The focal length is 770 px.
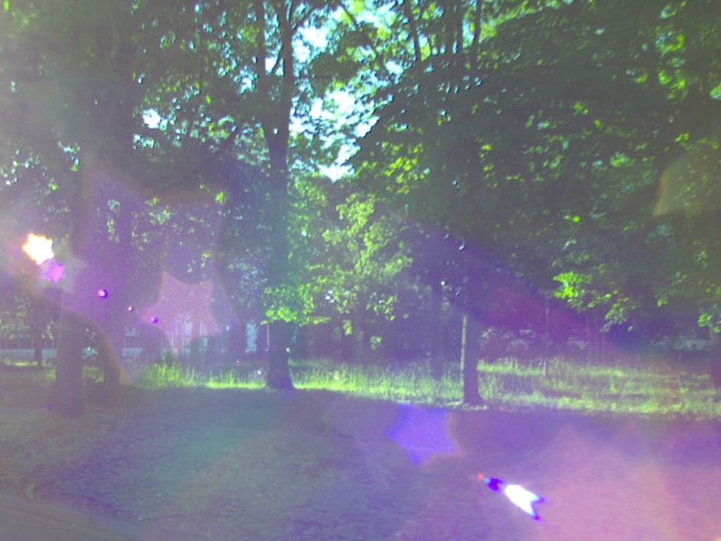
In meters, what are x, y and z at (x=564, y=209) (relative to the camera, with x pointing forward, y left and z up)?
(10.47, -2.48, 0.72)

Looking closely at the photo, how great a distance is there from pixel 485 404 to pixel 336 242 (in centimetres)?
2069

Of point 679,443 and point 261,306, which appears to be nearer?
point 679,443

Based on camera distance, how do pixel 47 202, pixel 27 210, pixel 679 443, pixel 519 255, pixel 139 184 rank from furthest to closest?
pixel 47 202
pixel 27 210
pixel 679 443
pixel 519 255
pixel 139 184

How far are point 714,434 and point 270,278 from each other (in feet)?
36.1

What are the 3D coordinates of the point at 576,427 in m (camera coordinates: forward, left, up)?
(12.12, -3.12, -2.30)

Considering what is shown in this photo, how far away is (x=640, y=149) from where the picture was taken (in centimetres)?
1008

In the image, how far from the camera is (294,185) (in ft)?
49.1

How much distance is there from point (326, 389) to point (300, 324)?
298 cm

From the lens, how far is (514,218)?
367 inches

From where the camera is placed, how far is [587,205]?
35.7 feet

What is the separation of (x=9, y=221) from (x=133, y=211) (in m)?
6.59

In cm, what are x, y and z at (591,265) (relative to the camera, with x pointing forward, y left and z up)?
(1483, -399, 3)

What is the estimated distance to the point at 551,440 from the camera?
11509 mm

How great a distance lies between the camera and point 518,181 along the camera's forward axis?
10.1 m

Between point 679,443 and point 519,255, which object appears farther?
point 679,443

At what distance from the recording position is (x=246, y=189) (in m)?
15.2

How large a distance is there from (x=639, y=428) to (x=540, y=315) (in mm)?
26938

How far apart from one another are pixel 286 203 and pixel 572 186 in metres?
8.89

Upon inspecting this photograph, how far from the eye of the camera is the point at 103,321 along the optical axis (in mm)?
20725

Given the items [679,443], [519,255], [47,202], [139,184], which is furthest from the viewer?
[47,202]

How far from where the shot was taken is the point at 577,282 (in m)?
15.3

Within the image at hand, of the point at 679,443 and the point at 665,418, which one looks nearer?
the point at 679,443
